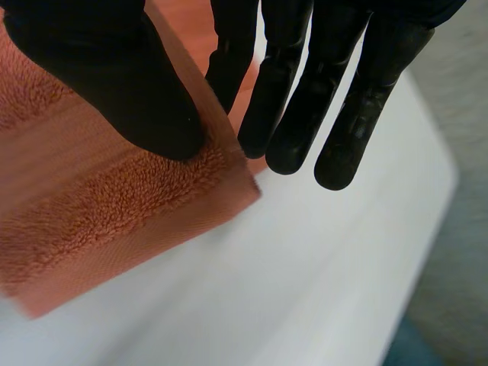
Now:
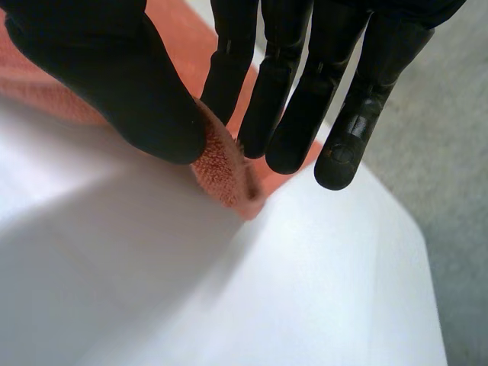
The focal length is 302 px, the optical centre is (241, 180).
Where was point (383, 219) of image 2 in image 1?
[415, 154]
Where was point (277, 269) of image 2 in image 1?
hidden
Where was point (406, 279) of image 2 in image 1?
[413, 206]
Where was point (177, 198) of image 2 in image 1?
hidden
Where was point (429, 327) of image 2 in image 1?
[417, 247]
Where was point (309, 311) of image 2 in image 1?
[305, 196]
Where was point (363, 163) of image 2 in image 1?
[419, 97]
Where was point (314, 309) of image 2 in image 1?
[309, 196]
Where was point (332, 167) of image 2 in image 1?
on the gripper
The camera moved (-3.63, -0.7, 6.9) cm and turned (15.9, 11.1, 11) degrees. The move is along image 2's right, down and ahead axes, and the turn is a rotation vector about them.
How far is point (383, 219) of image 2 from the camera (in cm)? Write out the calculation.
Same point in image 1: (415, 154)
Lens distortion: small
With the camera's turn undone = (415, 154) rotated by (-15.9, -11.1, -11) degrees = (345, 212)
Shift in x = 345 - 383 = -38 px
Pixels from centre = 345 - 241 = 104 px
Depth = (focal length * move right - pixels from centre * move ahead) / shift = (302 * (-3.63) - 104 * 6.9) / (-38) = (-1096.26 - 717.6) / (-38) = -1813.86 / (-38) = 47.7 cm
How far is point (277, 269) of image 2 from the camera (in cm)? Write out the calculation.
Same point in image 1: hidden, so can't triangulate
Estimated depth ≈ 23.5 cm
